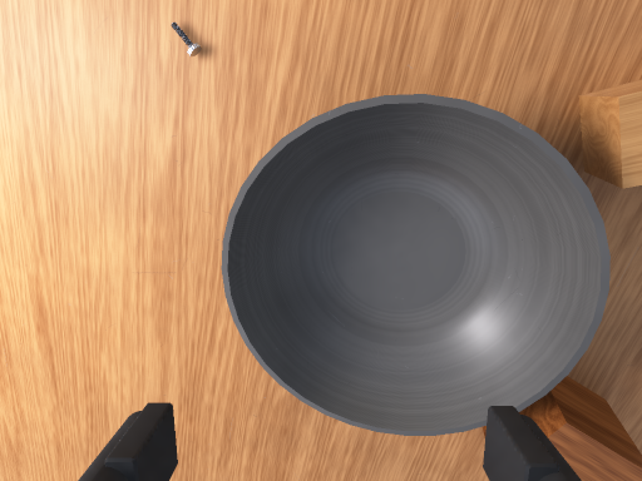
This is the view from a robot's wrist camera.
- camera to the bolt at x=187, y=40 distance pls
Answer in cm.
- 18.8 cm
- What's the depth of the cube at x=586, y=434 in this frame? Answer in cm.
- 17.3 cm
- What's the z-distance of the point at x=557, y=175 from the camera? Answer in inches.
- 5.6 in
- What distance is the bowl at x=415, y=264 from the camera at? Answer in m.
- 0.207 m
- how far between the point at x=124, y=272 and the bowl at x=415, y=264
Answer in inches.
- 7.2 in
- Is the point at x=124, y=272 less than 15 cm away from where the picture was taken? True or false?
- False
